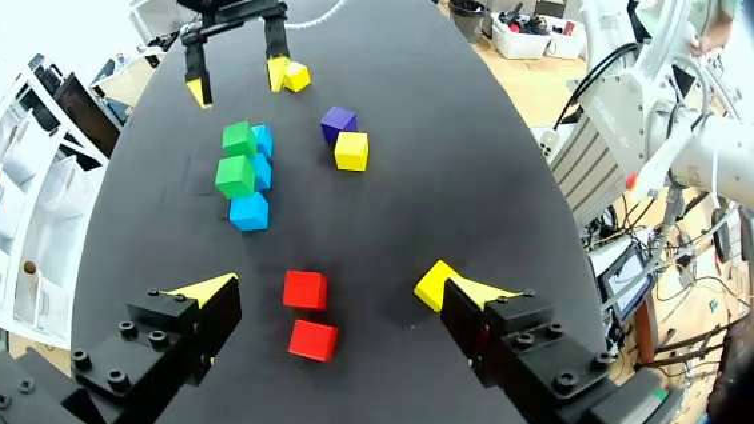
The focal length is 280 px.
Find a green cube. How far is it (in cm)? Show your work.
Pixel: (236, 174)
Endpoints: (235, 156), (235, 198)
Size in the image = 198 - 156 = 42 px
Actual size ~ 4.1 cm
Distance = focal length * actual size / size in the image = 280 * 4.1 / 42 = 27.3 cm
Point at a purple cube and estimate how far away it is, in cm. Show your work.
Pixel: (340, 120)
Endpoints: (323, 133), (352, 113)
Size in the image = sqrt((352 - 323)**2 + (133 - 113)**2) = 35 px
Actual size ~ 4.1 cm
Distance = focal length * actual size / size in the image = 280 * 4.1 / 35 = 32.8 cm
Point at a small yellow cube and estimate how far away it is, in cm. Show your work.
Pixel: (351, 144)
Endpoints: (350, 132), (350, 170)
Size in the image = 170 - 132 = 38 px
Actual size ~ 4.0 cm
Distance = focal length * actual size / size in the image = 280 * 4.0 / 38 = 29.5 cm
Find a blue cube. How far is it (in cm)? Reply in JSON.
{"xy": [248, 211], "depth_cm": 26.6}
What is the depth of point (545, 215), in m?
0.243
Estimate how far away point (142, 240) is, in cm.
29.7
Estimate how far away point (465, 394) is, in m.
0.169
